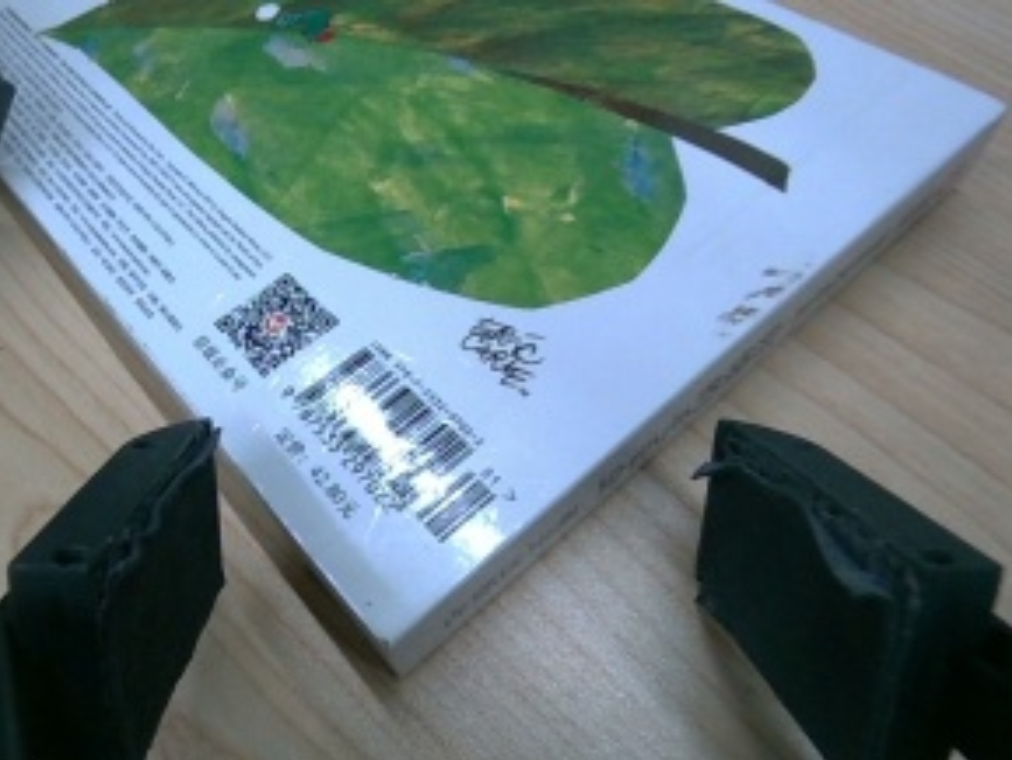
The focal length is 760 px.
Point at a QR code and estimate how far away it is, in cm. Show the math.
Position in the image: (271, 323)
Opposite edges: (241, 348), (309, 299)
Size in the image = √((309 - 241)² + (348 - 299)²) = 84 px
Real size ≈ 1.3 cm
Depth = focal length × real size / size in the image = 760 × 1.3 / 84 = 11.8 cm
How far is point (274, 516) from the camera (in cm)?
10.6
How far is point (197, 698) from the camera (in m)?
0.10
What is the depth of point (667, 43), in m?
0.14
